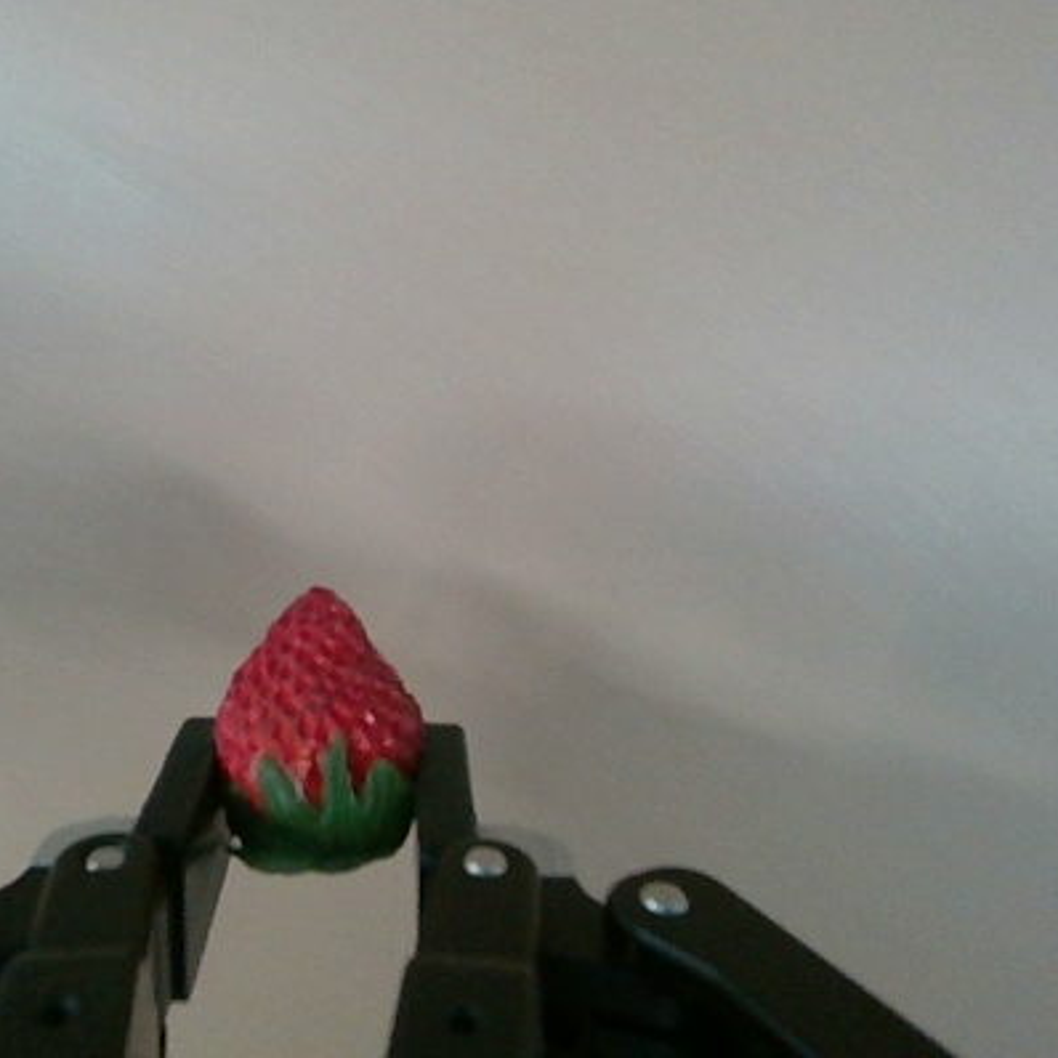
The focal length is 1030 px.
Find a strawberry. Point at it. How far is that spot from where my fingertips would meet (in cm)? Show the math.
Where the fingertips would meet: pixel (321, 821), depth ~ 16.4 cm
Strawberry: pixel (320, 727), depth ~ 14.0 cm
Ahead = object depth - fingertip depth = 14.0 - 16.4 = -2.4 cm
Right of the fingertips ~ 0.1 cm
Down from the fingertips ~ -2.2 cm
Distance = sqrt(ahead**2 + right**2 + down**2) = sqrt((-2.4)**2 + 0.1**2 + (-2.2)**2) = 3.3 cm
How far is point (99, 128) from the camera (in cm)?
22.2
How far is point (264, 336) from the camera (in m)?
0.223
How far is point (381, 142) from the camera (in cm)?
21.8
